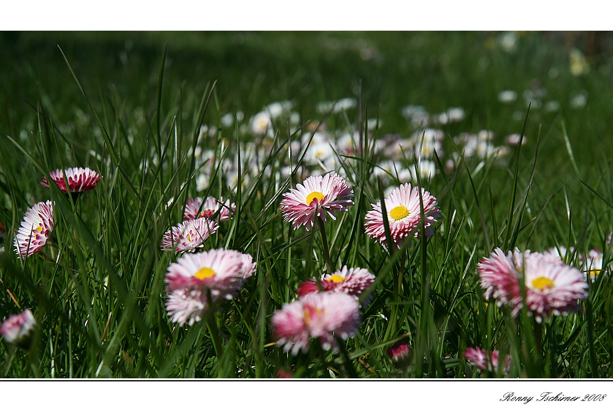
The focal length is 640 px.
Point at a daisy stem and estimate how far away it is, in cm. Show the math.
Position in the image: (214, 337)
Opposite edges: (209, 311), (220, 374)
Size in the image = √((220 − 209)² + (374 − 311)²) = 64 px
Real size ≈ 3.1 cm
Depth = focal length × real size ÷ size in the image = 640 × 3.1 ÷ 64 = 31.0 cm
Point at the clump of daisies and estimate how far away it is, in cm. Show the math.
Position in the image: (535, 279)
Opposite edges: (477, 270), (586, 295)
Size in the image = √((586 − 477)² + (295 − 270)²) = 112 px
Real size ≈ 4.9 cm
Depth = focal length × real size ÷ size in the image = 640 × 4.9 ÷ 112 = 28.0 cm
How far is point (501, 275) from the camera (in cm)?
28.5
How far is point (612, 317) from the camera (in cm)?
36.9
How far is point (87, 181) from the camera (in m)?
0.389
